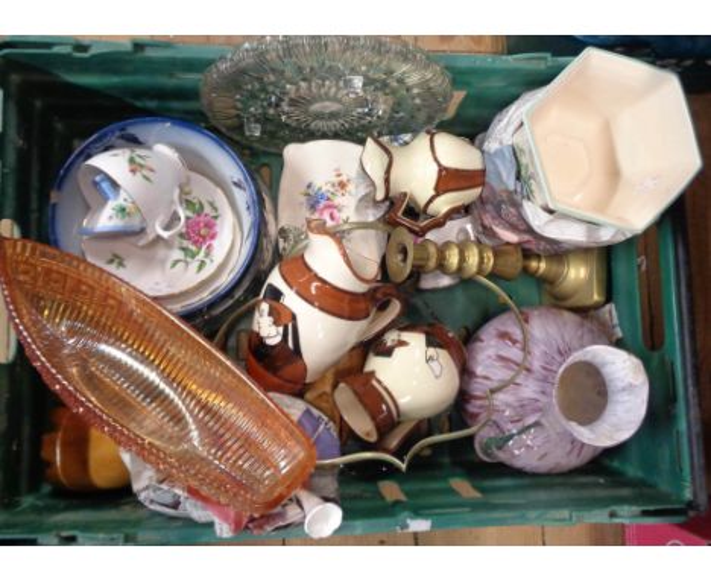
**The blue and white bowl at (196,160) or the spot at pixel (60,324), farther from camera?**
Looks like the blue and white bowl at (196,160).

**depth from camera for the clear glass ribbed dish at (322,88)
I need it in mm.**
968 mm or so.

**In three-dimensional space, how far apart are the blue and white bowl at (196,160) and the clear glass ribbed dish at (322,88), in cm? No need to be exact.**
Somewhere around 15 cm.

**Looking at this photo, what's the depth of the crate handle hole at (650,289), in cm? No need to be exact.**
That's 103 cm.

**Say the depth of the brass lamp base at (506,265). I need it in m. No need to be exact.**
Somewhere near 1.01 m.

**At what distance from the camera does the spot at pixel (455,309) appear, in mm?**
Approximately 1096 mm.

